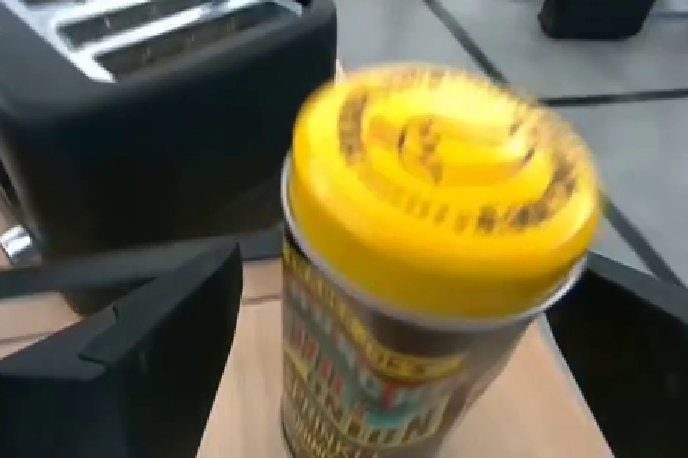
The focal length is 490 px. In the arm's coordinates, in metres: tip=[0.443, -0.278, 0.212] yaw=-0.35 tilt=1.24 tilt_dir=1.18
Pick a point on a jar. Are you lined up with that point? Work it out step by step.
Jar: at (428, 262)
Where the gripper would land if lowered straight down: (390, 269)
Gap right in the image: about -0.003 m
Gap up in the image: about -0.029 m
Image right, in the arm's axes = (cos(yaw), sin(yaw)) = (cos(-0.35), sin(-0.35)) = (0.939, -0.343)
Image up, in the arm's axes = (-sin(yaw), cos(yaw)) = (0.343, 0.939)
Move = gap right * image right + gap up * image up = -0.003 * (0.939, -0.343) + (-0.029) * (0.343, 0.939) = (-0.013, -0.026) m
New position = tip + move = (0.443, -0.278) + (-0.013, -0.026) = (0.430, -0.304) m
Length of the move = sqrt((-0.013)^2 + (-0.026)^2) = 0.029 m
Lined up (within 0.02 m)? 0.029 >= 0.02, so no
